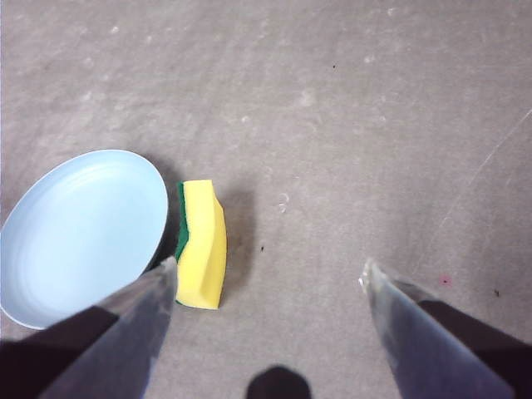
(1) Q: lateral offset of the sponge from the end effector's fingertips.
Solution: Left: 5.6 cm
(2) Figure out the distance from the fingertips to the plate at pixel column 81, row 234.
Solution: Approximately 33.9 cm
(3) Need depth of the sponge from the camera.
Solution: Approximately 30.2 cm
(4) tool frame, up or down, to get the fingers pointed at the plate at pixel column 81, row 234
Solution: Down
